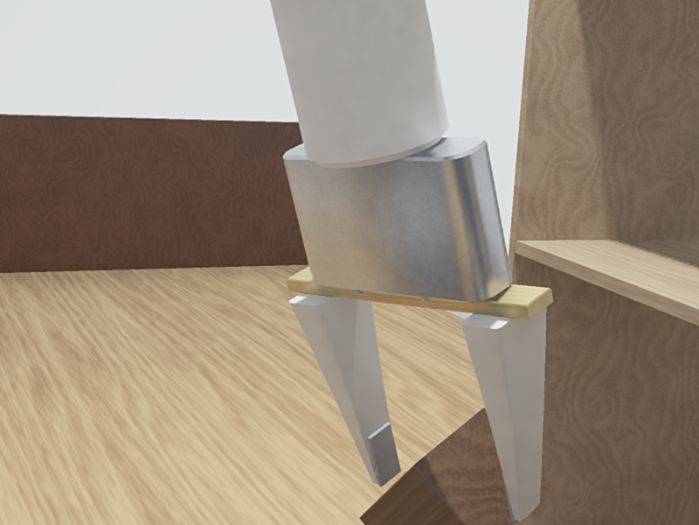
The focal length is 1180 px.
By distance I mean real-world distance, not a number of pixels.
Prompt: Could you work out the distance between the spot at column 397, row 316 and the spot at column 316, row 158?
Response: About 111.4 cm

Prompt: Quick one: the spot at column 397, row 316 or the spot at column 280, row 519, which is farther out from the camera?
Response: The spot at column 397, row 316

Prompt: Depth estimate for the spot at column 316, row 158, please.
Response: About 43.0 cm

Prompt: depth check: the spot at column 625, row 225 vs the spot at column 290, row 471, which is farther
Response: The spot at column 290, row 471

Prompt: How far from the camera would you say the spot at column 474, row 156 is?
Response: About 41.3 cm

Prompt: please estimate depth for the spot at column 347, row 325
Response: About 49.1 cm

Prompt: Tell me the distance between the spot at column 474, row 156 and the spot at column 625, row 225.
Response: About 30.0 cm

